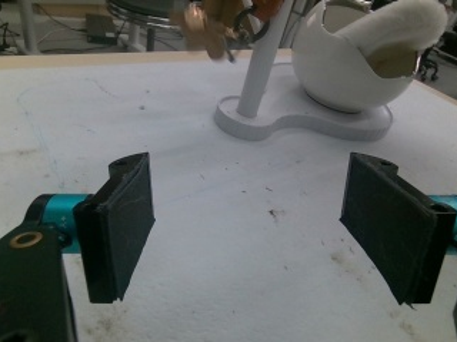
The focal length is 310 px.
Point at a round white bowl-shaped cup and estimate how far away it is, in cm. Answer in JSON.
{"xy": [342, 83], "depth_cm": 30.8}
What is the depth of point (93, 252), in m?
0.073
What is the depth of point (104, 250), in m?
0.073
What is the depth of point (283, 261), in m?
0.189
